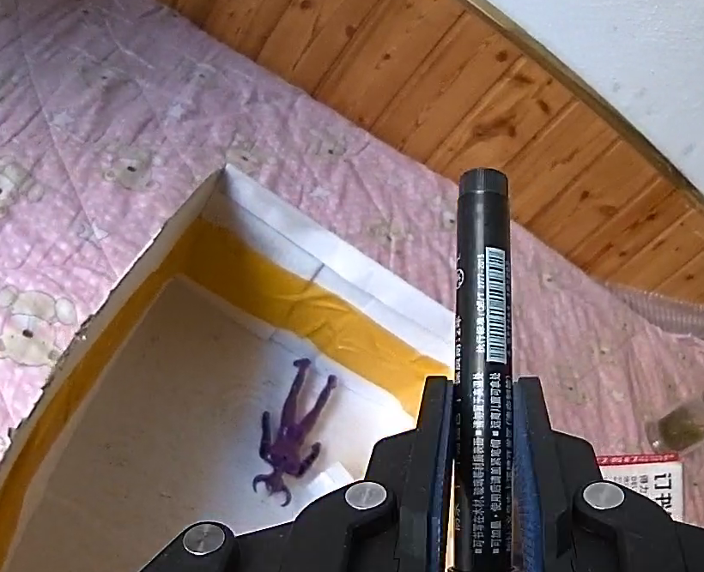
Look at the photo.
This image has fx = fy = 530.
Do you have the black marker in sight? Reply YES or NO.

YES

